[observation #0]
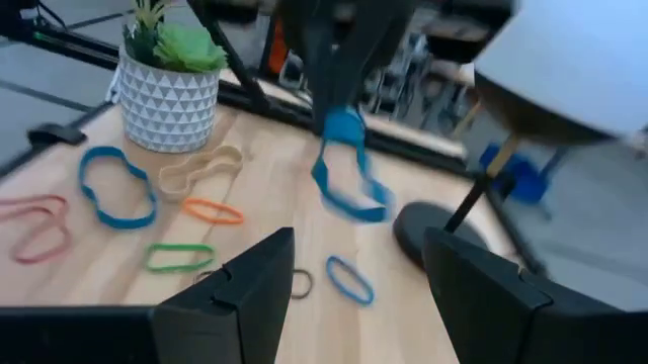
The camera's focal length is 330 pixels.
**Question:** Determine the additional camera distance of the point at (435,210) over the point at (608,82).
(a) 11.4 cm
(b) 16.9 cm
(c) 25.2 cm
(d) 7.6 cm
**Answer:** c

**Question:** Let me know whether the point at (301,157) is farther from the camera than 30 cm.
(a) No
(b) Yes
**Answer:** b

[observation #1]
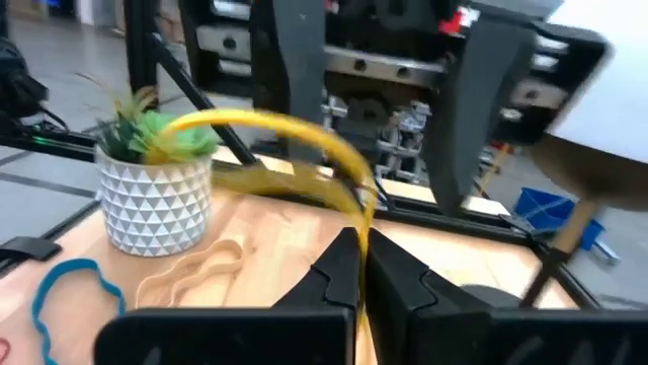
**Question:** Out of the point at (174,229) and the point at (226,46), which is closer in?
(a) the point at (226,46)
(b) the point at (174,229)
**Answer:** a

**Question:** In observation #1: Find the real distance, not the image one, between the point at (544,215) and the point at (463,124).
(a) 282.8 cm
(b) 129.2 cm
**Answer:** a

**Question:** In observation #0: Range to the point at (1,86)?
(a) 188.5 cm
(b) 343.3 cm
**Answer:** a

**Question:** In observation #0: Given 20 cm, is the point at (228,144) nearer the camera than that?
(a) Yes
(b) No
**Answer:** b

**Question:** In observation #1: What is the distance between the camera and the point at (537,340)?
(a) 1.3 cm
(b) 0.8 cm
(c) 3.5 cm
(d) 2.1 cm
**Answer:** c

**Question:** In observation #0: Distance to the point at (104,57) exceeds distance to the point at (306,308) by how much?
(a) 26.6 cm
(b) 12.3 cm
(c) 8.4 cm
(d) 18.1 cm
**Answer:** a

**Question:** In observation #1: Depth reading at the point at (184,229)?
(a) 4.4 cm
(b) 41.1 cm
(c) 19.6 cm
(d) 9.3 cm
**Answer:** b

